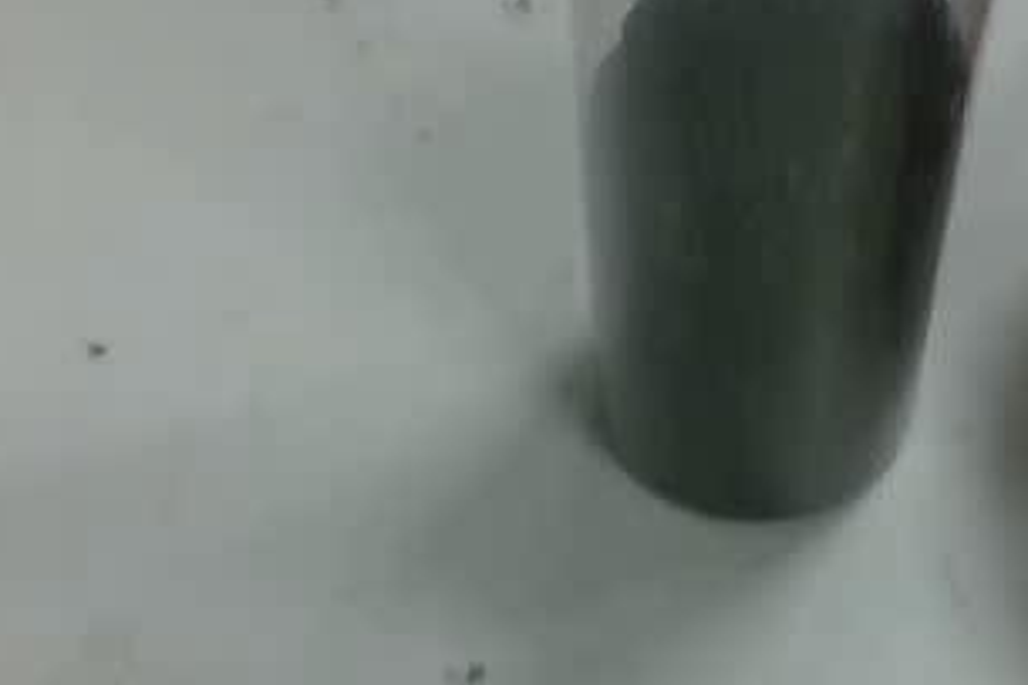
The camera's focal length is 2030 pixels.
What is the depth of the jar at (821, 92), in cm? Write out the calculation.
Actual size ≈ 5.8 cm
Endpoints: (578, 92), (969, 92)
Size in pixels = 969 - 578 = 391 px
Distance = focal length · actual size / size in pixels = 2030 · 5.8 / 391 = 30.1 cm
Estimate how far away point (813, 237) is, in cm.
31.4
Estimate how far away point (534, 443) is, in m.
0.40
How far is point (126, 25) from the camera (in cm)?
45.8
